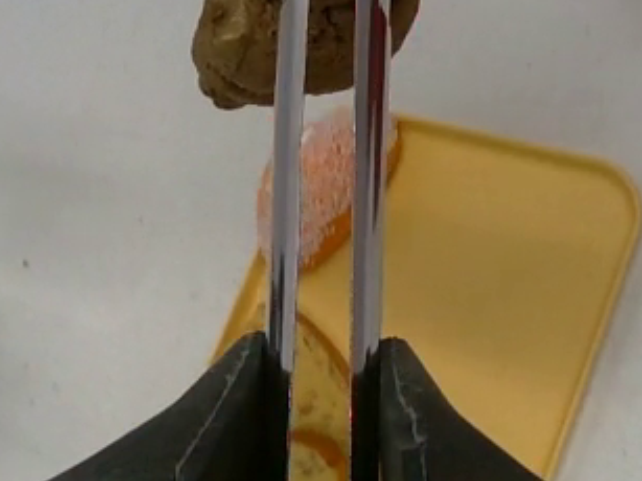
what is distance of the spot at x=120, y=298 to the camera about 0.581 m
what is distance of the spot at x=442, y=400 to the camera about 0.111 m
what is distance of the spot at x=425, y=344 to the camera about 0.472 m
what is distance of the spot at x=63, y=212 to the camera about 0.629 m
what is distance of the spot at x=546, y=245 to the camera about 0.459 m
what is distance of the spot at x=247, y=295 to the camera about 0.529 m
